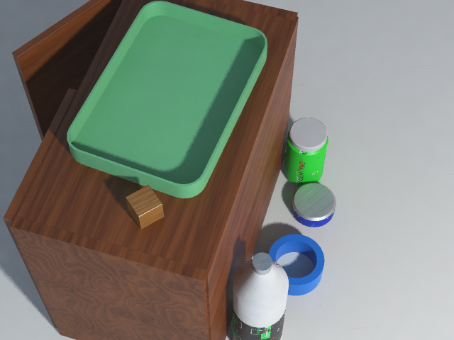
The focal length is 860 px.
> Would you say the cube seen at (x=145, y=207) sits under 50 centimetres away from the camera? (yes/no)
No.
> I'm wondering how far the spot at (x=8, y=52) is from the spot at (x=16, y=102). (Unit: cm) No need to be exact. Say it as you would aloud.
Fourteen centimetres.
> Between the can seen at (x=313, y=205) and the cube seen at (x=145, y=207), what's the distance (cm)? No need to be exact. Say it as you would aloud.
Fifty-six centimetres.
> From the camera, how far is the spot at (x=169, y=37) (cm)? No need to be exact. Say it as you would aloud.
One hundred thirty-eight centimetres.
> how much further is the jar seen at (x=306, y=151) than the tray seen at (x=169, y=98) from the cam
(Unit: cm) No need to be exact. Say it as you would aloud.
Twenty-nine centimetres.
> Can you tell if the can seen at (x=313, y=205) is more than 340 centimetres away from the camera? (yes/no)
No.
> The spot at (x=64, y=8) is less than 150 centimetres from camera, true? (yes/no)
No.
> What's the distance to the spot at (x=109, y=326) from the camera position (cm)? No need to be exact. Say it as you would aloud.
One hundred forty-three centimetres.
